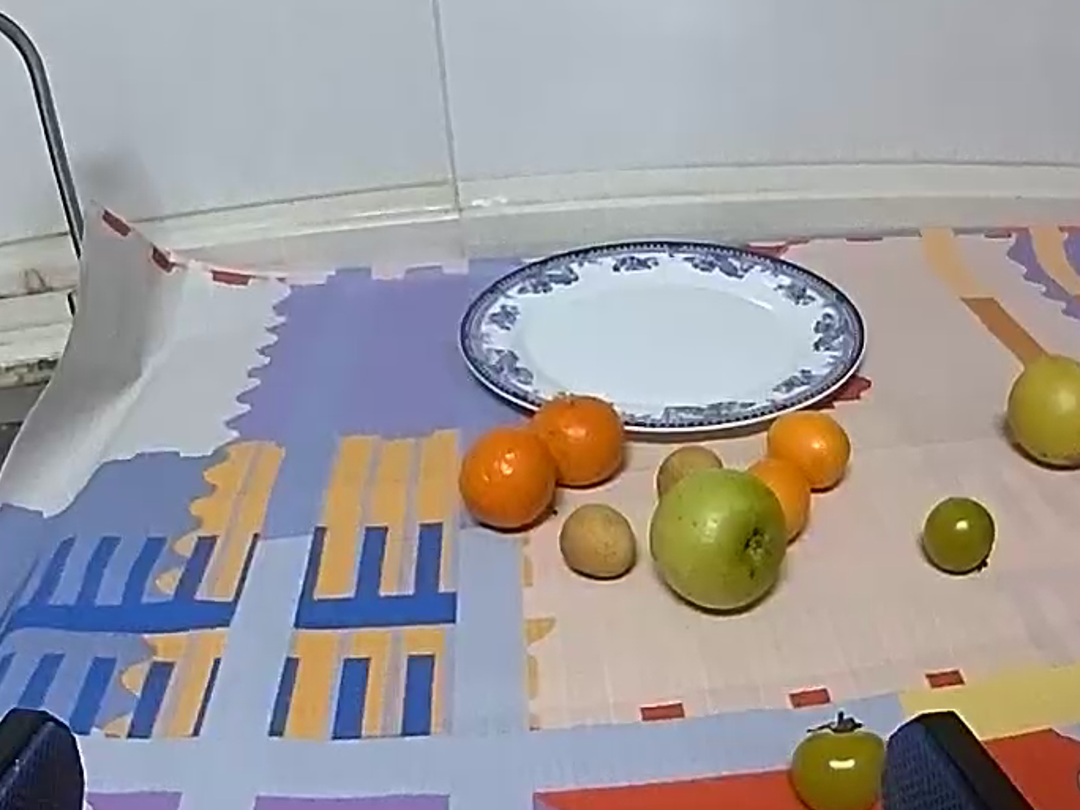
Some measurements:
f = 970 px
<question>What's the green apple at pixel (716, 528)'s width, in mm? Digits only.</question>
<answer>49</answer>
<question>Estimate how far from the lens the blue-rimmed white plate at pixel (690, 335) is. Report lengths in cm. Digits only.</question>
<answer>52.4</answer>
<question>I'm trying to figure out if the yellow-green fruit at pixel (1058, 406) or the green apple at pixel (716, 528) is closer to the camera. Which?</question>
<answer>green apple</answer>
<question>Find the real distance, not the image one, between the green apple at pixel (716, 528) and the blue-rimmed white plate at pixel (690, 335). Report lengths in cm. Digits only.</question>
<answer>22.2</answer>
